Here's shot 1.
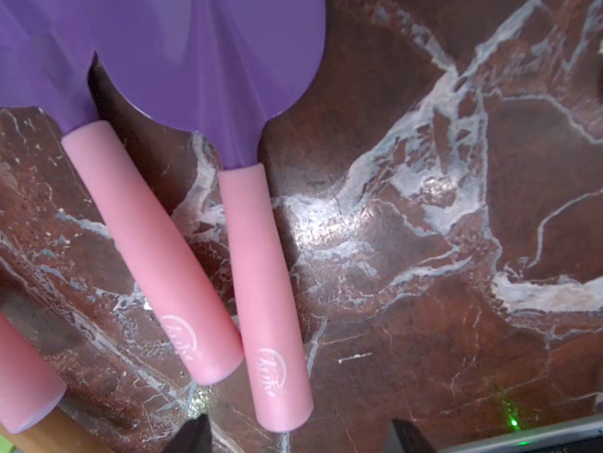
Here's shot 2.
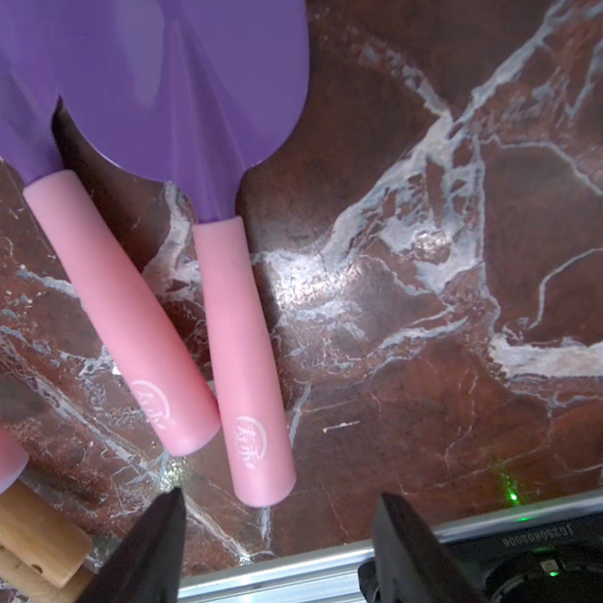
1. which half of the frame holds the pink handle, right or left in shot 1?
Left
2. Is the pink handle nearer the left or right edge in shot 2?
Left
